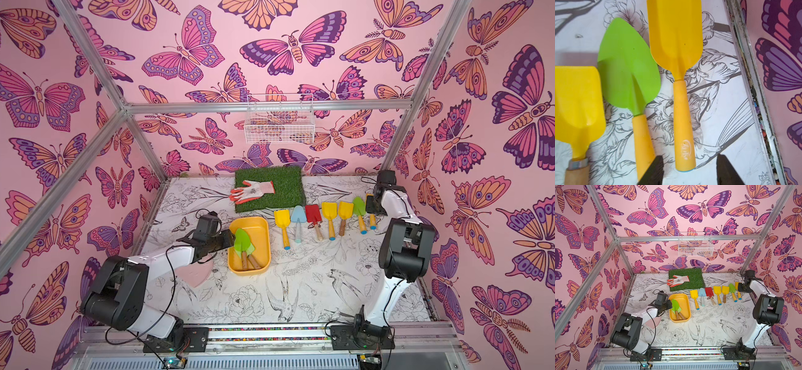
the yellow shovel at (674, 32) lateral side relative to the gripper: left
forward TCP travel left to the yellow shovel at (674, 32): 12 cm
